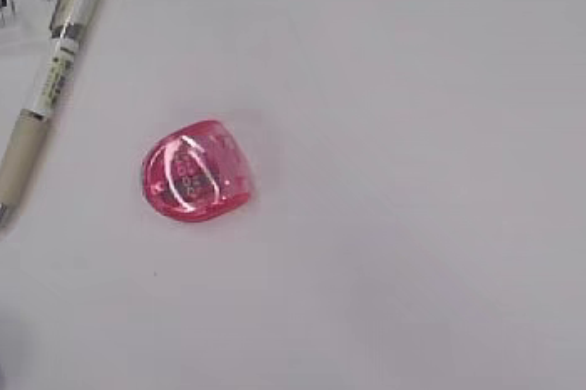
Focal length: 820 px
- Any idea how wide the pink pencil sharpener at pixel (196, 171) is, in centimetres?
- Around 4.2 centimetres across.
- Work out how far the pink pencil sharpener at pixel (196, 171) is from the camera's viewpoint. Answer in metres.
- Maybe 0.325 metres.
